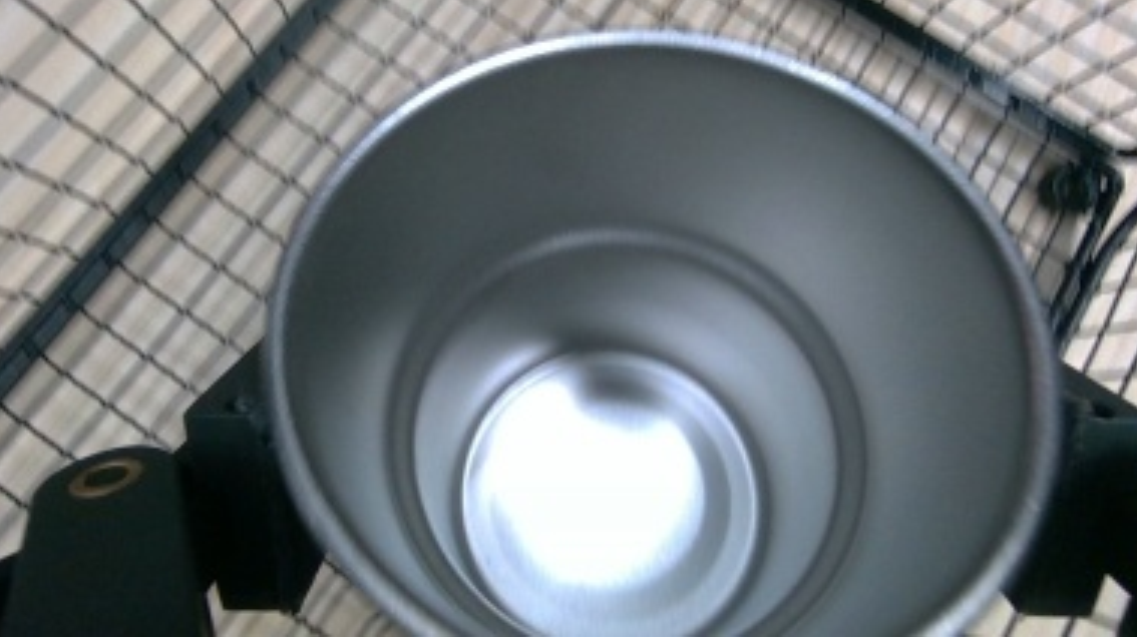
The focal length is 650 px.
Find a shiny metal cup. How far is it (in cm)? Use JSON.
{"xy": [663, 362], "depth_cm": 10.7}
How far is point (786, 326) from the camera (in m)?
0.094
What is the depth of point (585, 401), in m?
0.111
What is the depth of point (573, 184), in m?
0.090
